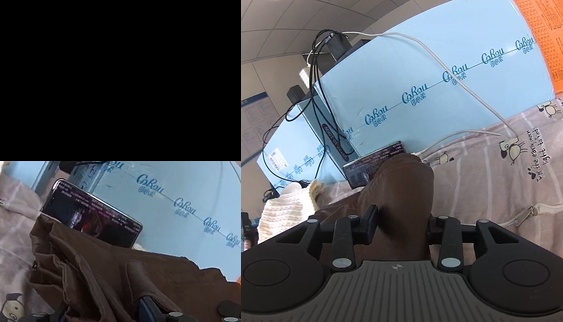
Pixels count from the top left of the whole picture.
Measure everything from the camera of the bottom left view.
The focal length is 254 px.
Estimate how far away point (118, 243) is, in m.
0.406
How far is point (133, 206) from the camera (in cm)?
41.5
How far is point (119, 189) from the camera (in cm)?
39.4
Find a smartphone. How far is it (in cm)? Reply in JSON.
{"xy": [97, 215], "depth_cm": 38.7}
